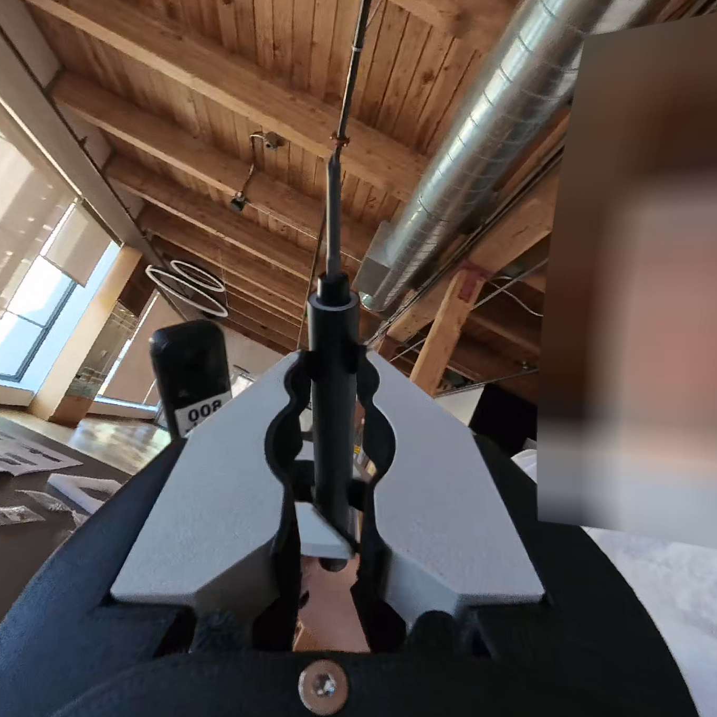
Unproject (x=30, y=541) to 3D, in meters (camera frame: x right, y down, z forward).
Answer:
(-0.345, 0.192, 0.408)

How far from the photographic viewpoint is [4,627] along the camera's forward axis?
55 millimetres

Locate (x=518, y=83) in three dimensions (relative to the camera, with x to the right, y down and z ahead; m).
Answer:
(0.564, -0.980, 1.649)

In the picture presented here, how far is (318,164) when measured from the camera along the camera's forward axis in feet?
12.27

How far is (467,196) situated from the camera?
7.533 ft

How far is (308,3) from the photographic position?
2.49 m

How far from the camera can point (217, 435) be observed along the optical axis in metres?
0.09

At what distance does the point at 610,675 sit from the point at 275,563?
0.161 ft

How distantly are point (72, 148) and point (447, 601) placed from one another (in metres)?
5.73

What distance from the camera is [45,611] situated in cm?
5.6

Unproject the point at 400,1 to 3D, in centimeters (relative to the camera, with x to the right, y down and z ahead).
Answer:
(16.8, -153.1, 198.3)

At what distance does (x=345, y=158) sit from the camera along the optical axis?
305.6cm

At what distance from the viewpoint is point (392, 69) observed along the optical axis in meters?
2.64

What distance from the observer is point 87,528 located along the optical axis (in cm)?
7.0
